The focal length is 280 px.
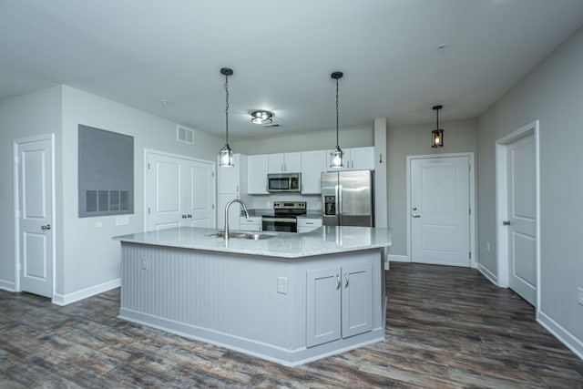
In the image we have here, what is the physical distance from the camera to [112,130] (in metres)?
3.79

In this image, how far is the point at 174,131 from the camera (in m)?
4.79

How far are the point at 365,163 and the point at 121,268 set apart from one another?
3.85 metres

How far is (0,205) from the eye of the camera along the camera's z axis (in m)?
3.82

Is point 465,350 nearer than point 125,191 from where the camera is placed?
Yes

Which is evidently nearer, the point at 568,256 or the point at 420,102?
the point at 568,256

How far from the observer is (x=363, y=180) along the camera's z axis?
465 centimetres

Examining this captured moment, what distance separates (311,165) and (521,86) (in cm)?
315

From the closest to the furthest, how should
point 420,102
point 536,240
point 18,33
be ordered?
1. point 18,33
2. point 536,240
3. point 420,102

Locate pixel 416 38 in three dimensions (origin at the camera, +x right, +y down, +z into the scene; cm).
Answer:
(105, -130, 232)

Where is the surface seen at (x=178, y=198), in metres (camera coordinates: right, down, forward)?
(-1.98, 0.06, 4.84)

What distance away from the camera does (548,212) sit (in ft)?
8.57

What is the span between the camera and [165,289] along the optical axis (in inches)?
105

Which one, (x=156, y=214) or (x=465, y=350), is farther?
(x=156, y=214)

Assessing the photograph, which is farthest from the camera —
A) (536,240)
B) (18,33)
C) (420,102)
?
(420,102)

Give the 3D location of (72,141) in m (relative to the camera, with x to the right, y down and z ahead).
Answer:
(-2.64, -0.64, 3.34)

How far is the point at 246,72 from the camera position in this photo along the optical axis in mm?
2922

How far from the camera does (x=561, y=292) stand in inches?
96.1

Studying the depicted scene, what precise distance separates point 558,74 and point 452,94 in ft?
3.77

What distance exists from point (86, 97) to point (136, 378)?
3304 millimetres

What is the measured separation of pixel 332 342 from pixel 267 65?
2607 mm

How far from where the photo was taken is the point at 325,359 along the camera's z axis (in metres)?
2.17

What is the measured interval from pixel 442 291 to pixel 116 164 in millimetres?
4706
